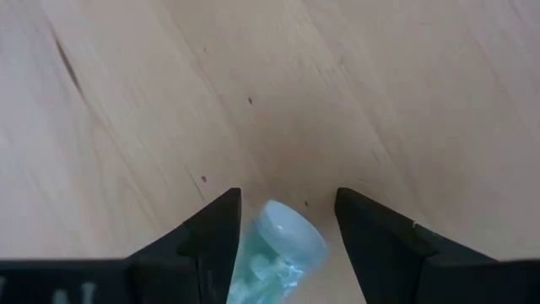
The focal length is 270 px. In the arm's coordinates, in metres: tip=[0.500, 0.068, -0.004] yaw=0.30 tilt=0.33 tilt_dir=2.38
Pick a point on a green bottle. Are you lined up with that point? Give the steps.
Green bottle: pixel (278, 252)
Going straight down, the gripper lands at: (297, 196)
Offset right in the picture ≈ -0.007 m
Offset up in the picture ≈ -0.022 m
Picture right, in the arm's axes = (cos(yaw), sin(yaw)) = (cos(0.30), sin(0.30)) = (0.955, 0.296)
Picture up, in the arm's axes = (-sin(yaw), cos(yaw)) = (-0.296, 0.955)
Move = offset right * picture right + offset up * picture up = -0.007 * (0.955, 0.296) + (-0.022) * (-0.296, 0.955) = (0.000, -0.023) m
New position = tip + move = (0.500, 0.068) + (0.000, -0.023) = (0.500, 0.045) m
Length of the move = sqrt(0.000^2 + (-0.023)^2) = 0.023 m
Lined up (within 0.02 m)? 0.023 >= 0.02, so no
